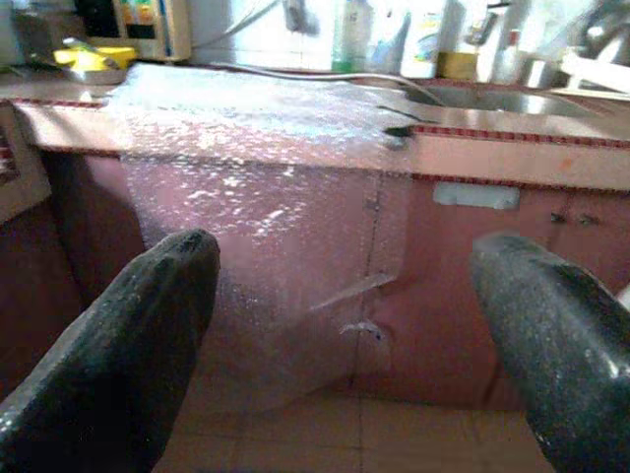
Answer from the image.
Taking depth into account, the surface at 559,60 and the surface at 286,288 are 34.4 in apart.
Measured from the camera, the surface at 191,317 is 3.2 in away.
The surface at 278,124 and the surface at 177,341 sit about 21.3 in from each other.
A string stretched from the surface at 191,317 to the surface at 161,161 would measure 24.0 in.
